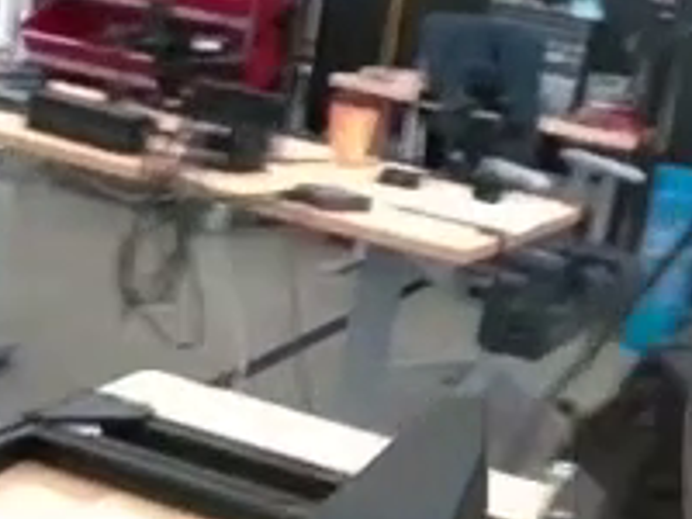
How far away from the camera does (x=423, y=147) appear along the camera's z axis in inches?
102.96

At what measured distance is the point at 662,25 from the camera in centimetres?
416.3

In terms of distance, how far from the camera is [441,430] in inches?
3.74

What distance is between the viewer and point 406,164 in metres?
2.496

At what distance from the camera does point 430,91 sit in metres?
2.731

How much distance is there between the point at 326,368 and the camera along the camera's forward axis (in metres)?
3.020

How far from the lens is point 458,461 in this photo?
0.285ft

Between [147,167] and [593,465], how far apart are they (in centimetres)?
153.6

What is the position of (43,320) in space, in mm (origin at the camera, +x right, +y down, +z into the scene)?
(-865, 177, 3400)

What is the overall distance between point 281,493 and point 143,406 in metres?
0.137

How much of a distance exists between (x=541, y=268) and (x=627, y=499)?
1676mm

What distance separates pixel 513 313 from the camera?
2.028 meters

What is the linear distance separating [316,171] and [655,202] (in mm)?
2279

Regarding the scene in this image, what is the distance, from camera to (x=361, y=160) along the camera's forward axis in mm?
2334

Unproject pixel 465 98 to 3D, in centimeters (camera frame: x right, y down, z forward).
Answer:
(28.8, -37.8, 262.4)

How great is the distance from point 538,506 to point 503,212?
146.9 centimetres

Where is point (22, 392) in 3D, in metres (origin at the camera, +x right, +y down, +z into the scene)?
(-0.783, 0.329, 2.883)
